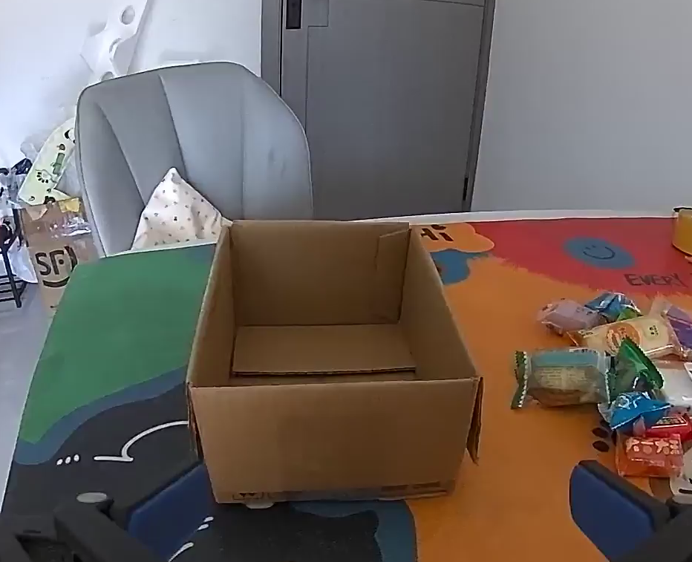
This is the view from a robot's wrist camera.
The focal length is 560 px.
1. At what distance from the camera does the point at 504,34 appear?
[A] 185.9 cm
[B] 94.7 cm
A
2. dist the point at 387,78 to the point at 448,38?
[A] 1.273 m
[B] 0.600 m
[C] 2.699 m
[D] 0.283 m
D
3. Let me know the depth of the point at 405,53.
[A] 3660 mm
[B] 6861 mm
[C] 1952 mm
C
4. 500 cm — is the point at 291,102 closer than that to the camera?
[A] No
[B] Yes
B
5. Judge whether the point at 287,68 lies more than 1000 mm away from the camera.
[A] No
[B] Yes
B
